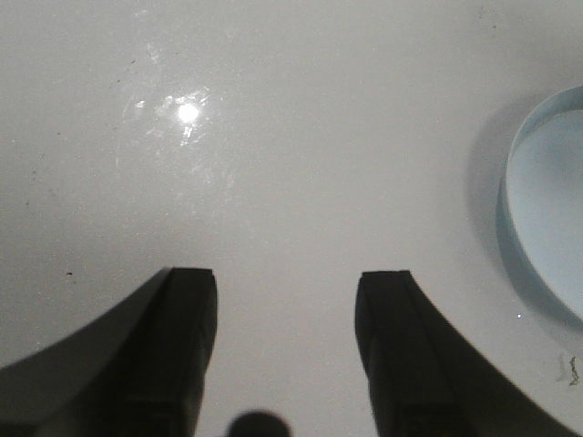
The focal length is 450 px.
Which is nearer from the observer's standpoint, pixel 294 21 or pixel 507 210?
pixel 507 210

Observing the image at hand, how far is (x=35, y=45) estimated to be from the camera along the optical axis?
1.030 ft

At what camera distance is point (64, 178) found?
0.935 feet

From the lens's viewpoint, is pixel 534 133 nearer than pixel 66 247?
No

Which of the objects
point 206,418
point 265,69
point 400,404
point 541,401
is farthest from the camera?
point 265,69

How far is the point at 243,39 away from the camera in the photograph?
13.11 inches

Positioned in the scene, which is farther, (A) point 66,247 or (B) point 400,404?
(A) point 66,247

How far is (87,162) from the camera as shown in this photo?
0.29 meters

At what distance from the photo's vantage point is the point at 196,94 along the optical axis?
314 mm

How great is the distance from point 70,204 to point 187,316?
0.22 metres

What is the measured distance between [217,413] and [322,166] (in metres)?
0.17

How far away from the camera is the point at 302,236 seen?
0.29 metres

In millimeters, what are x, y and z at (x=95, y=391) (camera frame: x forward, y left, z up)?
(68, 30, -29)

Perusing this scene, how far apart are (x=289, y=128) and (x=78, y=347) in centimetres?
24.9

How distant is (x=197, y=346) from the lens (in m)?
0.09

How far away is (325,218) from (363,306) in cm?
19.1

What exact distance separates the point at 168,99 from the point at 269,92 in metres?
0.07

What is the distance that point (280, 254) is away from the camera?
0.929ft

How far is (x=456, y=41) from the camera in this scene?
1.153 ft

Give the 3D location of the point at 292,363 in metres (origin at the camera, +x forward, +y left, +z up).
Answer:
(0.263, 0.000, -0.097)

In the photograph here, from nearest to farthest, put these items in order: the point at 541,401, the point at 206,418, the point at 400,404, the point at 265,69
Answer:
the point at 400,404, the point at 206,418, the point at 541,401, the point at 265,69

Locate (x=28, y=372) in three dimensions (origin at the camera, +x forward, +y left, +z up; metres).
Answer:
(0.070, 0.041, -0.027)

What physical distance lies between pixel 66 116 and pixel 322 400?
0.24m
